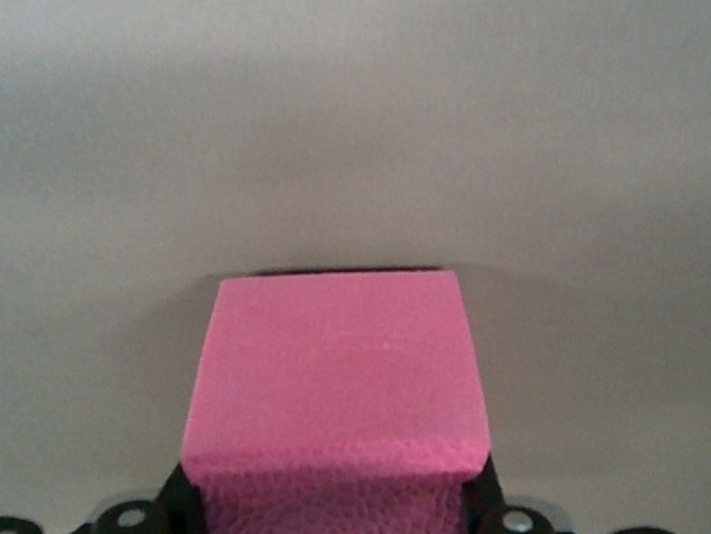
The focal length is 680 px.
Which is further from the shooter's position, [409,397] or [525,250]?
[525,250]

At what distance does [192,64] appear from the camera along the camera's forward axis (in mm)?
157

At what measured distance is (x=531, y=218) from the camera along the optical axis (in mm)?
174

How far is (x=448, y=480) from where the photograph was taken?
13.1cm

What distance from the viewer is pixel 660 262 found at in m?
0.18

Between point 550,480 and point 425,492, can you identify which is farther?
point 550,480

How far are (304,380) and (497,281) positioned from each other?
0.218 ft

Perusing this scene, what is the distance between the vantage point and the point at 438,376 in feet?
0.46

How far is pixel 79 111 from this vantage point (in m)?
0.16

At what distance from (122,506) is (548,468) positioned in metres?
0.13

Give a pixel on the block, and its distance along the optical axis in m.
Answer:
(337,392), 0.137 m

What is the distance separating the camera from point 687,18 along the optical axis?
0.15 m

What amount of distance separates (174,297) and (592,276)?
0.11m

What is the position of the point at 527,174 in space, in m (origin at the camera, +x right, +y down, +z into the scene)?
(0.043, -0.023, 0.168)

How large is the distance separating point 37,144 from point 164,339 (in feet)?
0.20

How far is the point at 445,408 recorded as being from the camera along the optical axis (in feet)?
0.44

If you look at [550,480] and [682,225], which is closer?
[682,225]

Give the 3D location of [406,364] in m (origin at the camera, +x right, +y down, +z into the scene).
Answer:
(0.011, 0.020, 0.144)
